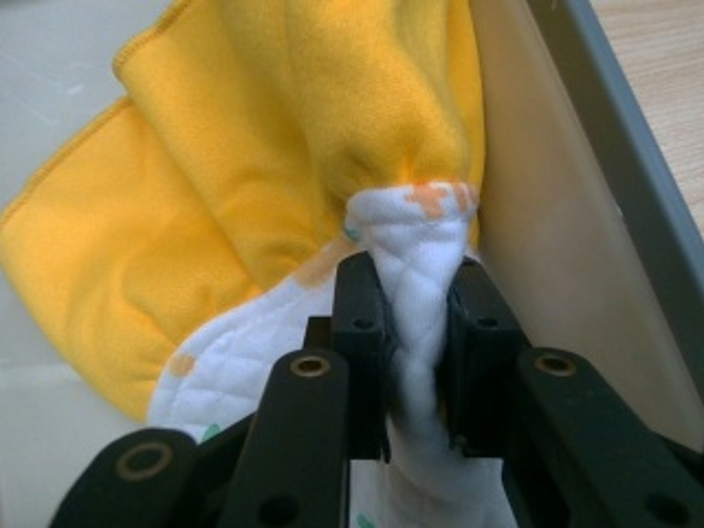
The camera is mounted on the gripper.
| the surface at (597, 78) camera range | 9.2 cm |
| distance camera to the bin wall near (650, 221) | 8.8 cm |
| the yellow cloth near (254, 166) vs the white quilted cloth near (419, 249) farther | The yellow cloth |
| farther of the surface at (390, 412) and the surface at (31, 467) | The surface at (31, 467) |
